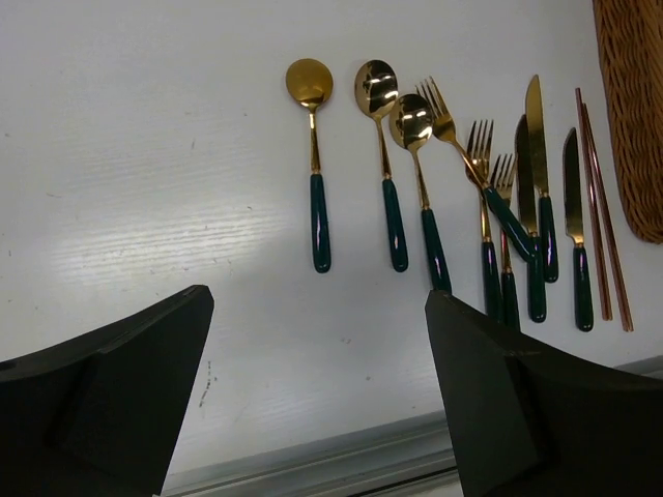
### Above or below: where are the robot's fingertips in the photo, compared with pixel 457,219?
below

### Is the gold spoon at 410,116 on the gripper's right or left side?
right

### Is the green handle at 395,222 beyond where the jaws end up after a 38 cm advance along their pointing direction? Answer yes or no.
no

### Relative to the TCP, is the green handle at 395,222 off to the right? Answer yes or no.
yes

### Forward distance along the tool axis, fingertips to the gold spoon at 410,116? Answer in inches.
about 9.0 in

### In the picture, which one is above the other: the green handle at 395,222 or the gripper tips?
the green handle at 395,222

